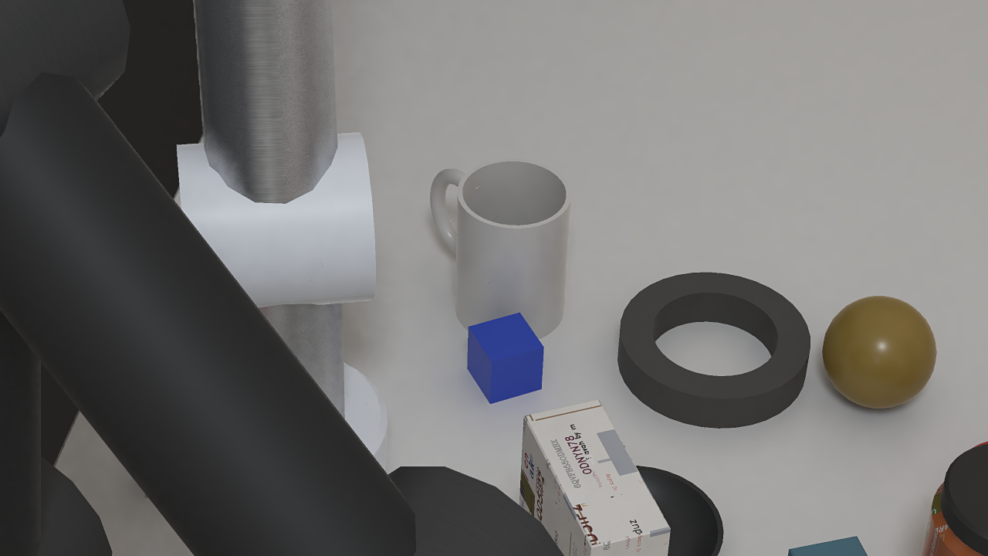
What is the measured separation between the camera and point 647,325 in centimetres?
131.5

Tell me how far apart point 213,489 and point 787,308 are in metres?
0.682

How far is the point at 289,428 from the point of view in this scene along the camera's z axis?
712 millimetres

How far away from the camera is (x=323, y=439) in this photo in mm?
718

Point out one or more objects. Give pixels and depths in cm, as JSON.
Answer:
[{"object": "ball", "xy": [879, 352], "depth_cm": 125.5}, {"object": "block", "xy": [505, 357], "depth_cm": 127.4}]

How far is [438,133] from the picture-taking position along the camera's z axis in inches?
59.00

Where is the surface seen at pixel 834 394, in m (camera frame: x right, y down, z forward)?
(0.205, 0.070, 1.308)

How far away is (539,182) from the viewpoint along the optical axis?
133.1 cm

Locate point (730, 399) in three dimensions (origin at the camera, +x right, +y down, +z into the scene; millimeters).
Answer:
(138, 71, 1268)

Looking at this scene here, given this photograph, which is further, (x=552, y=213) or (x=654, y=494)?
(x=552, y=213)

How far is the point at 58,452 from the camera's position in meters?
1.931

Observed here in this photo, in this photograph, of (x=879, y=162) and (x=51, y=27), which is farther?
(x=879, y=162)

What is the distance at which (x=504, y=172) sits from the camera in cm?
133.0

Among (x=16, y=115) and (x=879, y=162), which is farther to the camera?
(x=879, y=162)

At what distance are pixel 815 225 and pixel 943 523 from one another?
0.394 m

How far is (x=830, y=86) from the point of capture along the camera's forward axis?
1.556 m

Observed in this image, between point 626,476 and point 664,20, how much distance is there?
68.1 centimetres

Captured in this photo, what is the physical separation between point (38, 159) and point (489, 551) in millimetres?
197
